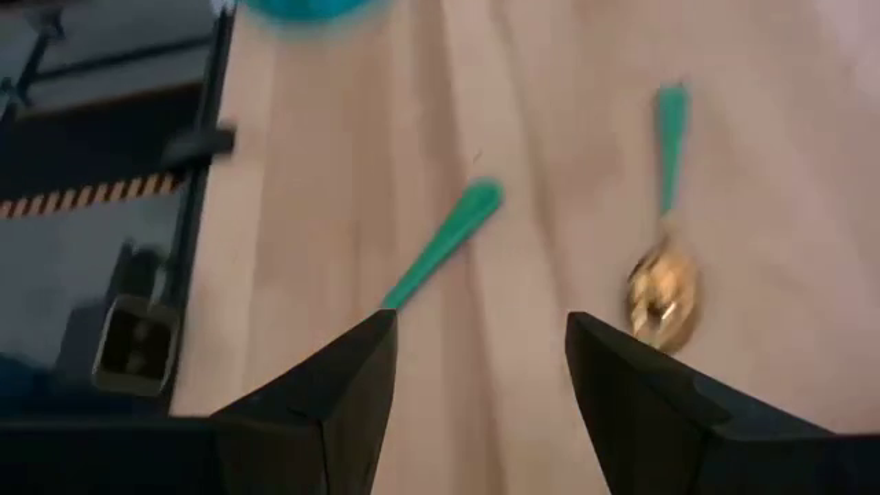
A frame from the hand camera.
In the camera's view, which way, left or right, should the teal handle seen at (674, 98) be pushed to move it toward the gripper? Answer in JSON.
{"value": "left"}
If an object sitting exactly at the photo's centre swapped places with the teal handle, which way would that object move, right or left? Answer in JSON.
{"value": "right"}
